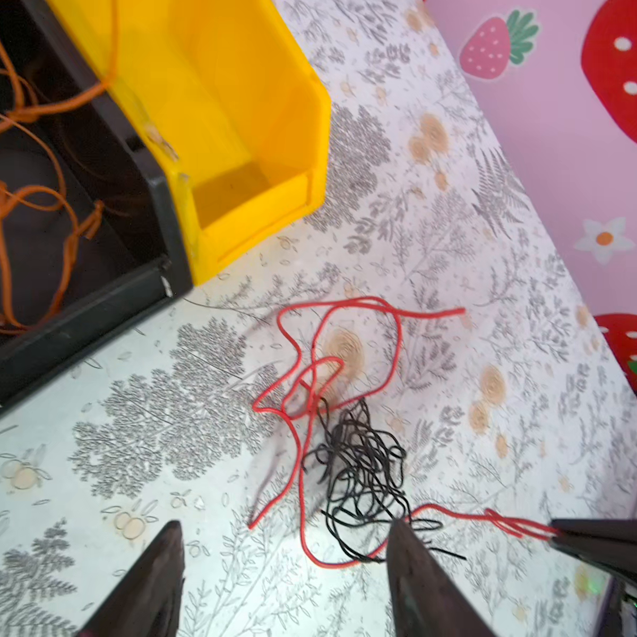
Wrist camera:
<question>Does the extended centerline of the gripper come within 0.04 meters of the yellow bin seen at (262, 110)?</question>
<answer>nope</answer>
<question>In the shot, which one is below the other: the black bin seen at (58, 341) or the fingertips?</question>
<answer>The fingertips appear below the black bin seen at (58, 341) in the shot.</answer>
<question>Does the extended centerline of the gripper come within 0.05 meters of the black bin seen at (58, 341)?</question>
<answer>nope</answer>
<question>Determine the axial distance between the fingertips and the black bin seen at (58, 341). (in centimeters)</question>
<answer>8.6 centimeters in the pointing direction.</answer>
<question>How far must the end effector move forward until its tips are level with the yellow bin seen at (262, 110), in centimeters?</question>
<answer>That'd be 22.8 centimeters.</answer>
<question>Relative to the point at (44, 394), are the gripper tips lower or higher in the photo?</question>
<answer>The gripper tips are lower in the photo.</answer>
